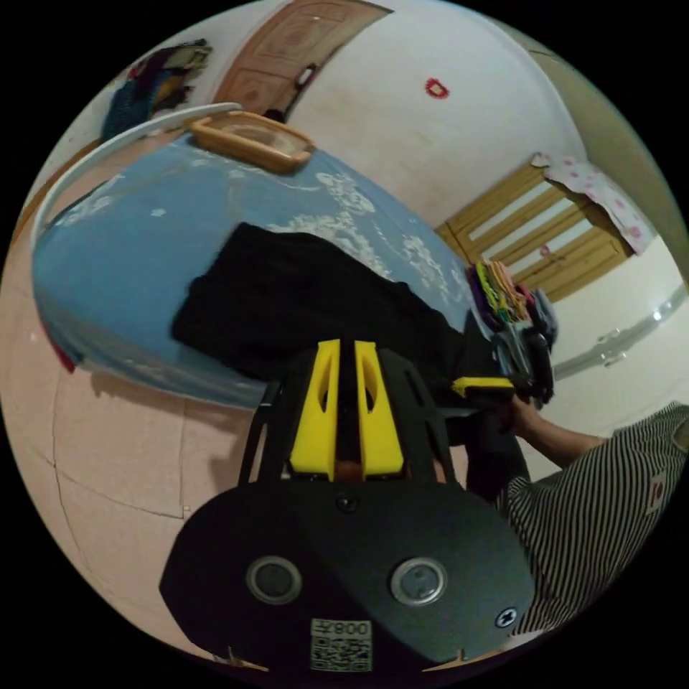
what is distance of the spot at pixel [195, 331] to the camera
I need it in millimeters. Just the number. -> 198
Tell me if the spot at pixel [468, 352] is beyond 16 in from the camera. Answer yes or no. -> yes
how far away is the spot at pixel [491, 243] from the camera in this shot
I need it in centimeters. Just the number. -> 182.5
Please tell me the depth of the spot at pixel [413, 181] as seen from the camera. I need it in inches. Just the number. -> 75.8
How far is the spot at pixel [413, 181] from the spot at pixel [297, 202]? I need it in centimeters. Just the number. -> 250.7
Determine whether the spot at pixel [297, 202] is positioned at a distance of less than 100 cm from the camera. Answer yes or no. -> yes
